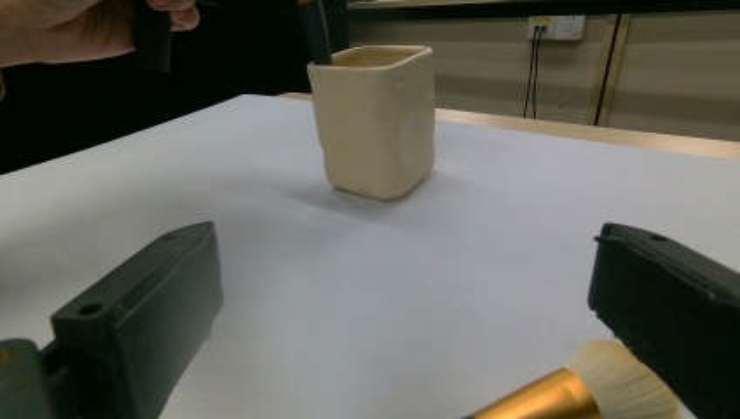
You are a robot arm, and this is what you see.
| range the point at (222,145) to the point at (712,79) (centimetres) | 141 |
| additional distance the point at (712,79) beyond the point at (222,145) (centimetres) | 65 |
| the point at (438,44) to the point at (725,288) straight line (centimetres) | 163 |
